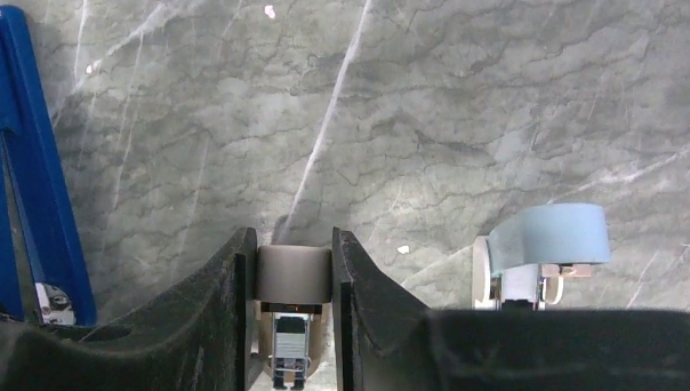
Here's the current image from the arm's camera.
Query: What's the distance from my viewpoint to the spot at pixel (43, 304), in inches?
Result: 8.7 inches
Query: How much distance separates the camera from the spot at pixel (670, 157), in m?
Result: 0.190 meters
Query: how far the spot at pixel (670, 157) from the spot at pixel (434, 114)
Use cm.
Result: 8.8 centimeters
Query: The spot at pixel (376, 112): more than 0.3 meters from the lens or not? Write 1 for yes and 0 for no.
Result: 0
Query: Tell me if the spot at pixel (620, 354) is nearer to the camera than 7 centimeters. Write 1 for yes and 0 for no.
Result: 1
